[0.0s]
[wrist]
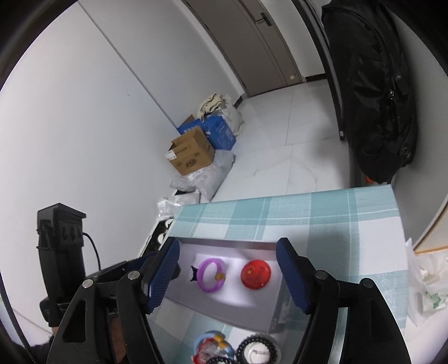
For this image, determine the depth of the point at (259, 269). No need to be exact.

The camera is 8 inches from the point at (259, 269).

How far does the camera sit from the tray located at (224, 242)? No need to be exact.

That's 8 inches.

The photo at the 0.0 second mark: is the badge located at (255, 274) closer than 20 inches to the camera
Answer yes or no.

yes

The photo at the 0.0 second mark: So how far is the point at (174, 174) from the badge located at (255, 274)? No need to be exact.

Looks like 45 inches.

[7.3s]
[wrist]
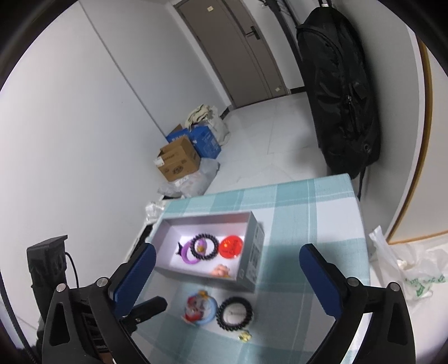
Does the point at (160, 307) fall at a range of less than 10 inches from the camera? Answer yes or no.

yes

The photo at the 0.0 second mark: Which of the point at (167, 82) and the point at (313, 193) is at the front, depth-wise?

The point at (313, 193) is in front.

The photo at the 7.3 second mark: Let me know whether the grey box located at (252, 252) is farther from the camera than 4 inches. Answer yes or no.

yes

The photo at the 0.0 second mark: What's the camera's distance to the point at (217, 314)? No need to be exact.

Roughly 8 inches.

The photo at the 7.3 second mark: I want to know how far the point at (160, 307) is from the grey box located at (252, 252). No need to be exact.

approx 5 inches

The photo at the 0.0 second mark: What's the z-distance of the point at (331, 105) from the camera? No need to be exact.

Roughly 44 inches from the viewpoint.

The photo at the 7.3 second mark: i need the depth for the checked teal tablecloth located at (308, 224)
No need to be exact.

The depth is 9 inches.

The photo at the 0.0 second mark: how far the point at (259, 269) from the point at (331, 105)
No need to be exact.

It's about 59 inches.

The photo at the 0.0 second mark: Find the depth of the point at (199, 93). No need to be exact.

Somewhere near 59 inches.

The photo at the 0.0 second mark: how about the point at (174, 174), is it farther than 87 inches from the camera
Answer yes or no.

no

